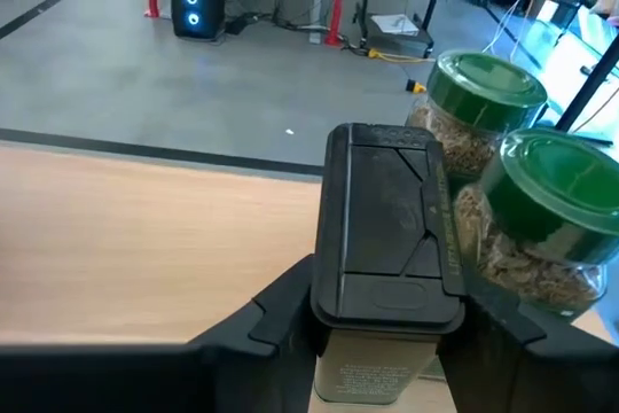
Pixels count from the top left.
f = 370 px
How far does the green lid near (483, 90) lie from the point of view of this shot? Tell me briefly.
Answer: Estimated at 133 millimetres.
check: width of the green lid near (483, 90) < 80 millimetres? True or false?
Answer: True.
